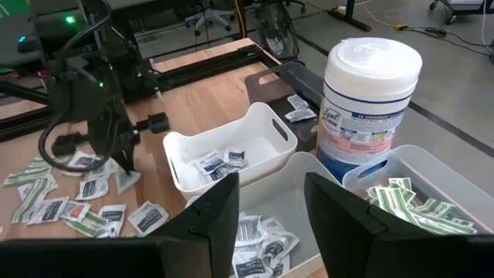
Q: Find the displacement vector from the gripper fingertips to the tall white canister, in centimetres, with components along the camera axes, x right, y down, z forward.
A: (12.8, -10.2, 17.0)
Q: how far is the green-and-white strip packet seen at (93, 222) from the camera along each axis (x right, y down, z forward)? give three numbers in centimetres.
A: (-25.6, 13.6, 40.0)
